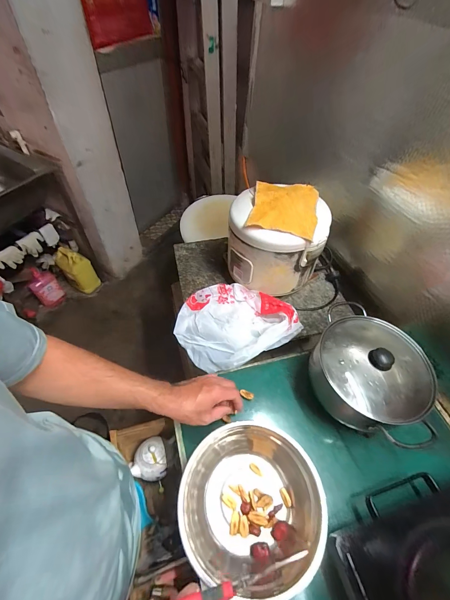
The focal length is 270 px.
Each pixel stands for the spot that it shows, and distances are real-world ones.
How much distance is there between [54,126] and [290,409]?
1.437 meters

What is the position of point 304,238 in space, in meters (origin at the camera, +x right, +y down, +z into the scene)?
(0.186, -0.143, 0.636)

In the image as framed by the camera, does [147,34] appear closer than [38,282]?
Yes

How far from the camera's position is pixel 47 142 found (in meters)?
1.251

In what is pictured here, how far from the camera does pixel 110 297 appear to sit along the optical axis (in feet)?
6.000

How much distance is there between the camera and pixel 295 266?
0.698 m

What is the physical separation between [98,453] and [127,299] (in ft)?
5.152

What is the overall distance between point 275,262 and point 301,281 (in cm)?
12.8

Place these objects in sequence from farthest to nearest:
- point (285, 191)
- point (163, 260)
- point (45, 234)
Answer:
1. point (163, 260)
2. point (45, 234)
3. point (285, 191)

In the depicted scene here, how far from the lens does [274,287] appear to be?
76.9 cm

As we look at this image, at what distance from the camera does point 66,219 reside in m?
1.595

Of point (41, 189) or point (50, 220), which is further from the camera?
point (50, 220)

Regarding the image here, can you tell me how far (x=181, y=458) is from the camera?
1.759ft

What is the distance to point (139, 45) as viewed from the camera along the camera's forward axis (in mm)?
1330

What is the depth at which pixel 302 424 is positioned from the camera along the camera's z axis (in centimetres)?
60.2

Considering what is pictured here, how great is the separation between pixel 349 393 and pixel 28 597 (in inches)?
18.74

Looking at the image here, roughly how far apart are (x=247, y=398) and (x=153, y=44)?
67.89 inches

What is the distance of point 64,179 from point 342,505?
1621 millimetres

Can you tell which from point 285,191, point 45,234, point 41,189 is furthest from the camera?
point 45,234

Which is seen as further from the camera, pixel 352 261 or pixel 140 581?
pixel 352 261

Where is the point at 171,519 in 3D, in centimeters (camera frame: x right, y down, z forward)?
(-11.6, 47.9, 59.2)

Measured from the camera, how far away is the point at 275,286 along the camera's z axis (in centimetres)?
76.7

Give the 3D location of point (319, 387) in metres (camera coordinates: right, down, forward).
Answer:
(0.211, 0.196, 0.606)
